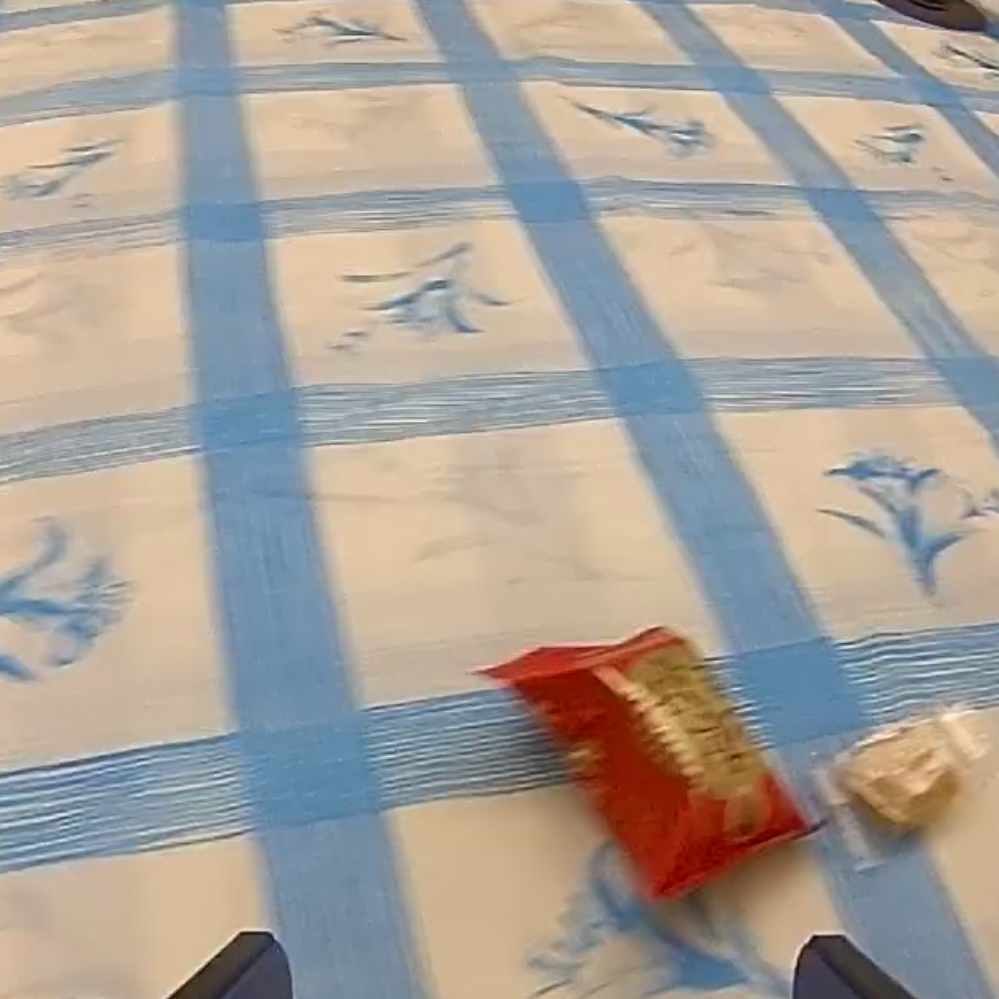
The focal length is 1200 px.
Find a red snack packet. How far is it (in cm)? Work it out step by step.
Pixel: (687, 788)
Opposite edges: (577, 646), (737, 862)
Size in the image = √((737 - 577)² + (862 - 646)²) = 269 px
Physical size ≈ 5.5 cm
Depth = focal length × physical size / size in the image = 1200 × 5.5 / 269 = 24.5 cm
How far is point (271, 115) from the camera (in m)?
0.427
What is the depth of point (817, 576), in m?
0.308
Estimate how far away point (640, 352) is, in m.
0.358
